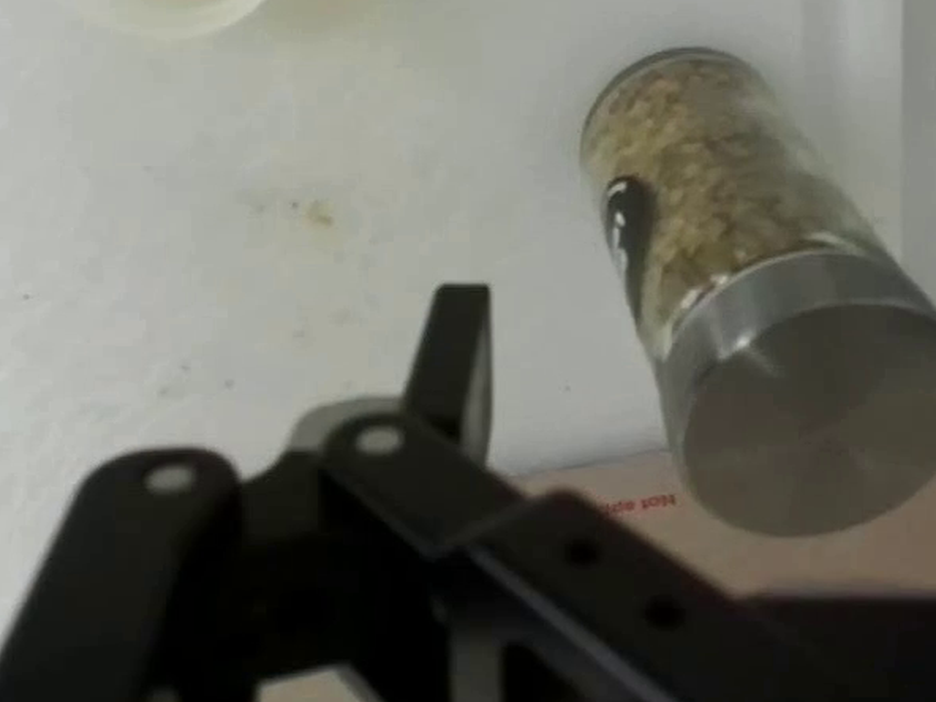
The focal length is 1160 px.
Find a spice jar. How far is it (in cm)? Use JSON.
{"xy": [805, 351], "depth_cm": 15.8}
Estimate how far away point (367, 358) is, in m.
0.26
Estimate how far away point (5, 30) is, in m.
0.22
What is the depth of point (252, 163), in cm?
23.5
